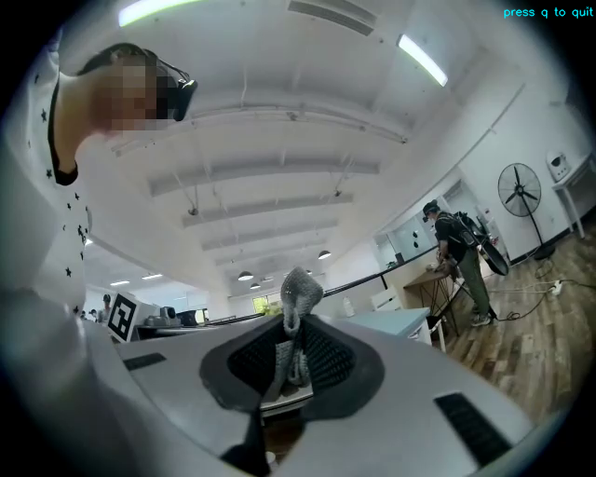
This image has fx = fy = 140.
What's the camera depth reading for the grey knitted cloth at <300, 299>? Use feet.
roughly 0.3ft
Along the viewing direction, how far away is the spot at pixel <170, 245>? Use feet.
roughly 9.5ft
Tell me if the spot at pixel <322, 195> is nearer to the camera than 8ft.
no
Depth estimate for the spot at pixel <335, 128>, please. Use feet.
roughly 7.2ft
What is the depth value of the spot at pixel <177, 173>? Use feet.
roughly 6.4ft
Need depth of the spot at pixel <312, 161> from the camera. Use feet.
roughly 9.5ft
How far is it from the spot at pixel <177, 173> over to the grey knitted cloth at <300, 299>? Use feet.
roughly 10.5ft
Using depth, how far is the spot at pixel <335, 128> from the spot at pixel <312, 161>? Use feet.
roughly 2.9ft
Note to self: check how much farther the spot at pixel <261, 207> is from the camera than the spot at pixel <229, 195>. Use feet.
roughly 2.4ft
